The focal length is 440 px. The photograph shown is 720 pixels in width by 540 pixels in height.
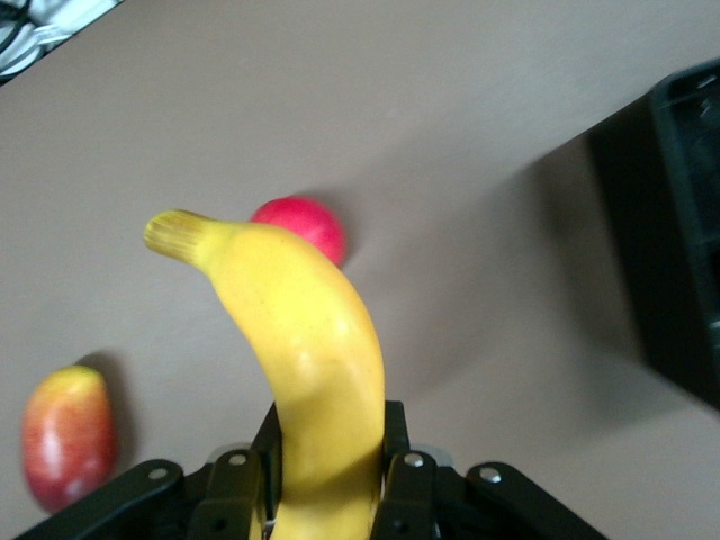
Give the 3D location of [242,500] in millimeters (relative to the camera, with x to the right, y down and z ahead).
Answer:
(-26, 49, 93)

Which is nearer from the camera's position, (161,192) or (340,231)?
(340,231)

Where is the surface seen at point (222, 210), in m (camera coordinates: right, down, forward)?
(-0.119, -0.054, 0.366)

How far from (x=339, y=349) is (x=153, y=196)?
301 mm

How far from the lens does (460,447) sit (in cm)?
38.9

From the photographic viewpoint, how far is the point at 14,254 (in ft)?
1.210

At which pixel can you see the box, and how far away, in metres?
[682,225], 0.278 metres

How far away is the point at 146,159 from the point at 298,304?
29.9 cm

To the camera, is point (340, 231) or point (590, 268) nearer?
point (340, 231)

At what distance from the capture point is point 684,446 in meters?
0.391

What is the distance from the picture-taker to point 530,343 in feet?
1.246

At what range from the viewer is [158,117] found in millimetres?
358

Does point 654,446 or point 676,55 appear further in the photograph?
point 654,446

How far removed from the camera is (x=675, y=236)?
11.38 inches

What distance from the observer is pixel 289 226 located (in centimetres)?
29.9

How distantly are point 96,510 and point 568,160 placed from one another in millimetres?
384

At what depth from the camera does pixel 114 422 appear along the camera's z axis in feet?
1.211

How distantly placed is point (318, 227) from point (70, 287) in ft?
0.772

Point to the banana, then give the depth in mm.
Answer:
(299, 338), 131 mm
